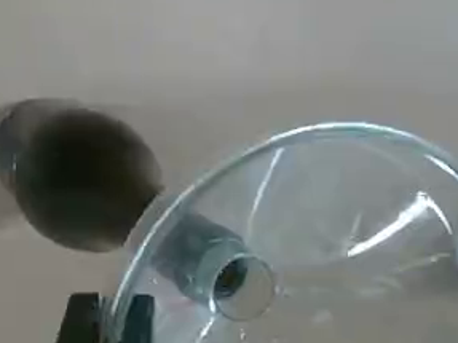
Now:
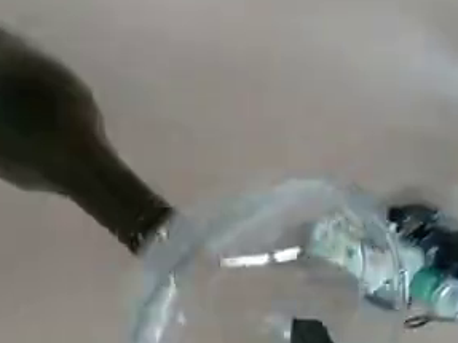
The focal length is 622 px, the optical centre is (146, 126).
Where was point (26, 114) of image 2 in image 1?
[68, 168]
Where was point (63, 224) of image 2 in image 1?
hidden
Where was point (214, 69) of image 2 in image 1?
[292, 86]
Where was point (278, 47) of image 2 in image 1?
[357, 44]
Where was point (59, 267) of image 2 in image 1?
hidden
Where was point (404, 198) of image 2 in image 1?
out of view
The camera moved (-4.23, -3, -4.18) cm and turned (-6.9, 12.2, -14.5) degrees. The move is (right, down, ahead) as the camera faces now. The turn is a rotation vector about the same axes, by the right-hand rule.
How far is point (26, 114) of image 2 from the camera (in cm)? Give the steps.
Match in image 1: (68, 168)
Lens distortion: small
Without the rotation = (68, 168) rotated by (6.9, -12.2, 14.5) degrees = (-70, 54)
Parallax in x = -70 - 26 = -96 px
Pixels from centre = -70 - 146 = -216 px
Depth = (focal length * move right - pixels from centre * move ahead) / parallax = (622 * (-4.23) - (-216) * (-4.18)) / (-96) = (-2631.06 - 902.88) / (-96) = -3533.94 / (-96) = 36.8 cm
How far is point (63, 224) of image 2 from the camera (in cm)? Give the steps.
Match in image 1: hidden, so can't triangulate
Depth by eye ~ 59.5 cm
